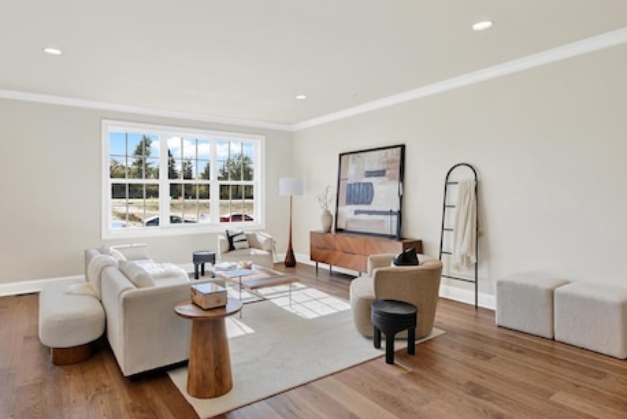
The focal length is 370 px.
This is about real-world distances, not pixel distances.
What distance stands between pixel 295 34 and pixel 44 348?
11.6ft

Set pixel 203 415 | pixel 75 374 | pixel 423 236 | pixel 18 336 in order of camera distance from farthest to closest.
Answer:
pixel 423 236 > pixel 18 336 > pixel 75 374 > pixel 203 415

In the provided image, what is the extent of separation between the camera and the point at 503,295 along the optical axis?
3.90 metres

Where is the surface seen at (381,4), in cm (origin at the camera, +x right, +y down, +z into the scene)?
(50, -154, 282)

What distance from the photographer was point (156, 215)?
6.00 meters

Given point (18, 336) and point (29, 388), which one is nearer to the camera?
point (29, 388)

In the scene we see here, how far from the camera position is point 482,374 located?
9.54 feet

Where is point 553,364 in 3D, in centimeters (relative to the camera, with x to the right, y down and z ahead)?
(189, 123, 311)

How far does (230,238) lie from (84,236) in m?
2.16

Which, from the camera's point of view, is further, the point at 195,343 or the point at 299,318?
the point at 299,318

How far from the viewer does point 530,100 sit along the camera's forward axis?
163 inches

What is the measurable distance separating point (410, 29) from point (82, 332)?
12.2ft

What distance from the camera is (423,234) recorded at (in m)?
5.21

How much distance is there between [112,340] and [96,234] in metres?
3.07

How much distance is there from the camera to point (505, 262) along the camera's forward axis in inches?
172

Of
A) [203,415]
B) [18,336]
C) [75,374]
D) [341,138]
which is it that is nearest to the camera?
[203,415]

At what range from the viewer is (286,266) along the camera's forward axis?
22.7 feet

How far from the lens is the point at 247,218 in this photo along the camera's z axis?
717cm

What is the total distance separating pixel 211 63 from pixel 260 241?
10.1 feet

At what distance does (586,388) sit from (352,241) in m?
3.35

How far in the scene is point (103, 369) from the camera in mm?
2767

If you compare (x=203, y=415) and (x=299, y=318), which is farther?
(x=299, y=318)

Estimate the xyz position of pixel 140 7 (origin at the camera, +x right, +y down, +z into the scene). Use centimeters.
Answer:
(-132, -153, 268)
